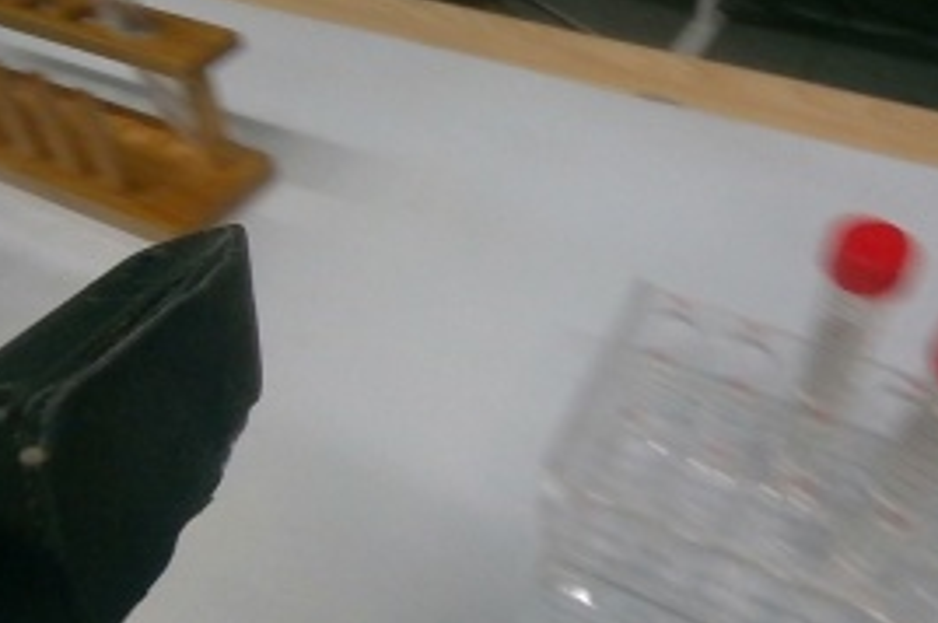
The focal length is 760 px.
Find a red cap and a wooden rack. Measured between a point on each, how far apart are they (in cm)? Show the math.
Red cap: at (866, 264), depth ~ 18.6 cm
Wooden rack: at (82, 152), depth ~ 37.6 cm
Offset across the image ~ 31.2 cm
Depth offset = 37.6 - 18.6 = 19.0 cm
Distance = sqrt(offset across the image**2 + depth offset**2) = sqrt(31.2**2 + 19.0**2) = 36.5 cm
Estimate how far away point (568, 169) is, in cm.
41.6
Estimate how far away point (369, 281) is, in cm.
34.9
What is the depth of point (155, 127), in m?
0.408
